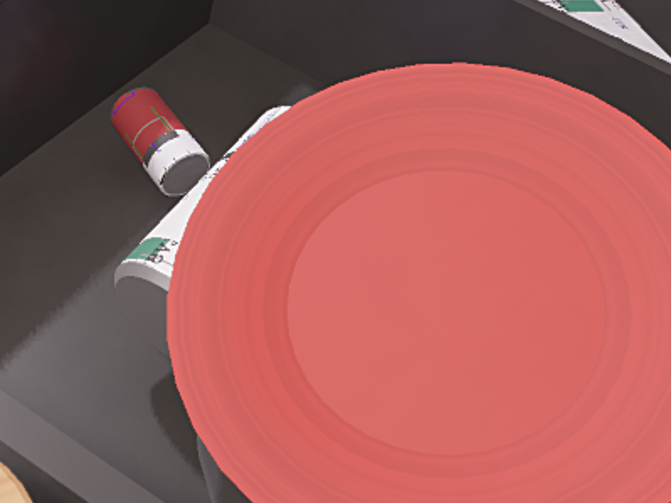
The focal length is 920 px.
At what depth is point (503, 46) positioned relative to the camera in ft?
1.821

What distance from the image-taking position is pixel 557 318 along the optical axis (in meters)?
0.366

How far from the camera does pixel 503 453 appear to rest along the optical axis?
1.123ft

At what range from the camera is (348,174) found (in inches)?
15.95

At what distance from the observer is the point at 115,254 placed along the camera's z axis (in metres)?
0.483

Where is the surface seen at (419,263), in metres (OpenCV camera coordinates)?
(0.035, 0.005, 0.384)

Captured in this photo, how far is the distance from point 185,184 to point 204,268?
0.498 ft

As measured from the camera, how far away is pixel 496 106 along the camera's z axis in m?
0.404

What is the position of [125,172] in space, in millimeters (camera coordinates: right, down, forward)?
(-122, -46, 526)

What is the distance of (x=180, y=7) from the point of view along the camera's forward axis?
592mm

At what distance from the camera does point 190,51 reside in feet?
2.029

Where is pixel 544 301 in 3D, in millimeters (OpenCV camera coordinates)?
(82, 20, 370)

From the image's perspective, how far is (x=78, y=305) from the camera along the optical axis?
1.495 feet
